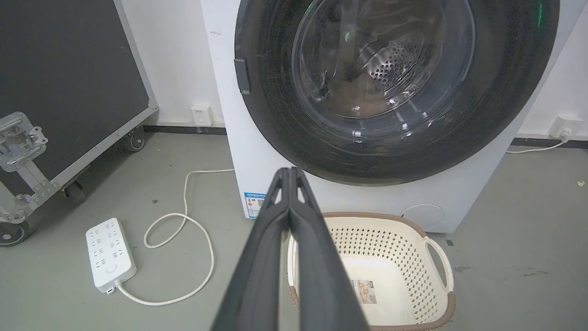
**what depth is pixel column 518, row 221 at
No need to be exact.**
About 677 mm

**distance camera pixel column 149, row 213
No need to be exact.**
About 769 mm

**Is pixel column 336, row 80 in front of pixel column 109, row 245, as seen from the camera?**
Yes

**Depth of pixel column 136, row 157 from the viewer? No need to be exact.**
About 1056 mm

**the depth at pixel column 243, row 111? No need to be exact.**
About 471 mm

**Depth estimate for pixel column 507, row 172, please. No need to be exact.**
About 864 mm

**what's the real distance pixel column 149, row 213 to pixel column 336, row 80
No need to be exact.**
About 755 mm

